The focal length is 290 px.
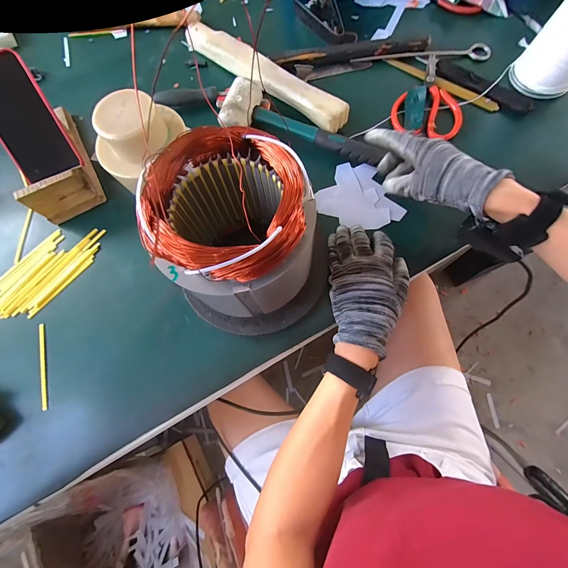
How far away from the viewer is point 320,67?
1.613ft

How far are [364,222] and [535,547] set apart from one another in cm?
34.1

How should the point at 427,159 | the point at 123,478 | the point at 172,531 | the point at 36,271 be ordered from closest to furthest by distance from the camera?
the point at 427,159 → the point at 36,271 → the point at 123,478 → the point at 172,531

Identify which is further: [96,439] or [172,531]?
[172,531]

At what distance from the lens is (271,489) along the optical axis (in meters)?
0.298

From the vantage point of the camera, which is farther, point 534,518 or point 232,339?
point 232,339

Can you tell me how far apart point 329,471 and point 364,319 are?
162mm

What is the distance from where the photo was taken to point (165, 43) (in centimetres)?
53.3

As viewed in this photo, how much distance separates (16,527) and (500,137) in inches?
44.11

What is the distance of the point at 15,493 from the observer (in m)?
0.324

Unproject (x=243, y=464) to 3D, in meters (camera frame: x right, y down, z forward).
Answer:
(-0.067, 0.300, 0.488)

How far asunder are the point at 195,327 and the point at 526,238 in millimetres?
383

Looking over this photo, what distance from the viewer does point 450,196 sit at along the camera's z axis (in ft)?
1.031

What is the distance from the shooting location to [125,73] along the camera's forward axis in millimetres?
523

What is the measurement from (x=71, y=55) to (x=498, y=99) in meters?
0.733

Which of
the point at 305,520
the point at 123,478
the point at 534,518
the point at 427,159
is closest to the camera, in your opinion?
the point at 534,518

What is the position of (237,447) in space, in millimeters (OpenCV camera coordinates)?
(-79, 276, 497)

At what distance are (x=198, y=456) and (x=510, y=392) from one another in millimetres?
1033

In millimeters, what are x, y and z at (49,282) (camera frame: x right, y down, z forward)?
(-325, -2, 409)

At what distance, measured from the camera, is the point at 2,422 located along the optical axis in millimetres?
357

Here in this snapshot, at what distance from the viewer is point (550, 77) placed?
0.421m

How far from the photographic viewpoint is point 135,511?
2.514ft

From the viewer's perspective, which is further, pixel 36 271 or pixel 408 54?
pixel 408 54
